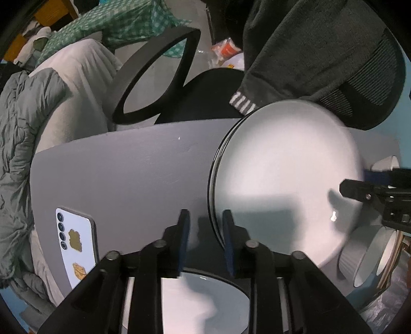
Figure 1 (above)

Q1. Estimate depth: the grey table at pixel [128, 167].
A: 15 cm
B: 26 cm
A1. A: 15 cm

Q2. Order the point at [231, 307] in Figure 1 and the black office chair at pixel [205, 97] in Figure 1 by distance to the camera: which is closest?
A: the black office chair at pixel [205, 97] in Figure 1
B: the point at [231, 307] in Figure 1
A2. B: the point at [231, 307] in Figure 1

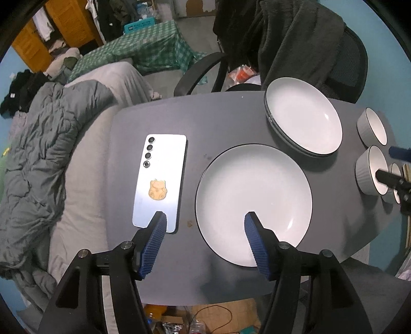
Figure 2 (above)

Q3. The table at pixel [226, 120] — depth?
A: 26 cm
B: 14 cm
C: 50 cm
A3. A: 26 cm

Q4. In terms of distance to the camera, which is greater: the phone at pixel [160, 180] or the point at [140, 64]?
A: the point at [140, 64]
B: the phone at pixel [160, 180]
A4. A: the point at [140, 64]

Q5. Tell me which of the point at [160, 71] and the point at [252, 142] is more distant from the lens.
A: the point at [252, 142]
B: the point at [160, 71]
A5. B: the point at [160, 71]

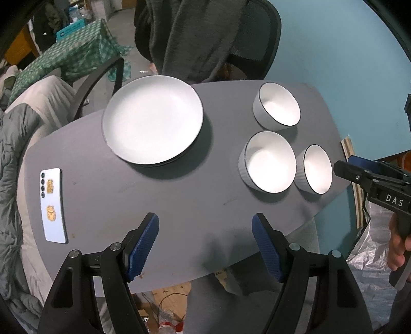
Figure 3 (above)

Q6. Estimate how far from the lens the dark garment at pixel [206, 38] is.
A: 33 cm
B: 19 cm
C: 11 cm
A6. A: 33 cm

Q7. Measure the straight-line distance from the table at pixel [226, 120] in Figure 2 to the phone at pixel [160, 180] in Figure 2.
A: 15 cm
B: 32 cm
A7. A: 15 cm

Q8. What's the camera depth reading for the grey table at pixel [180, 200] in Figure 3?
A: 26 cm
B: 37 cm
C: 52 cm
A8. A: 26 cm

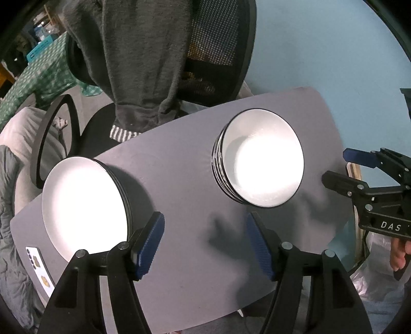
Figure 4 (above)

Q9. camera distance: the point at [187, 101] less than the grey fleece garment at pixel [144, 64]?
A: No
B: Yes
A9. A: No

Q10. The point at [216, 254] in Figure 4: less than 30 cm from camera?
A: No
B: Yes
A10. B: Yes

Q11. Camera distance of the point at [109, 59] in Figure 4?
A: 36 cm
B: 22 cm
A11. B: 22 cm

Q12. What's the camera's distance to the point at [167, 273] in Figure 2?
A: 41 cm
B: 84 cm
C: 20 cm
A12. C: 20 cm

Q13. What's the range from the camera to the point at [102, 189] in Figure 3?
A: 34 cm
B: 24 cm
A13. B: 24 cm

